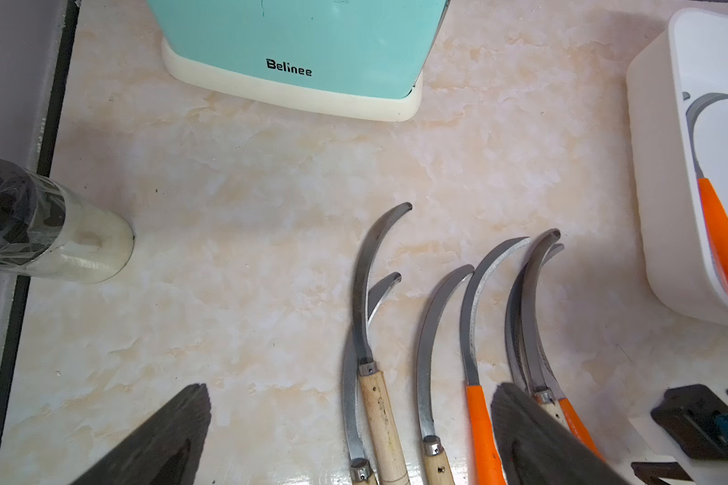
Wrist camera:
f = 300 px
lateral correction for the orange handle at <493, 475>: right
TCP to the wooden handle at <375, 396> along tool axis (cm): 11
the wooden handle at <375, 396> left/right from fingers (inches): right: 1
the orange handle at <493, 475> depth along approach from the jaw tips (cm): 8
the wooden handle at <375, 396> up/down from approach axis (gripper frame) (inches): down: 6
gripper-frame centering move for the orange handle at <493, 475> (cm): right: 13, down: 21
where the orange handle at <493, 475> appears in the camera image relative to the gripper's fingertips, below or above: below
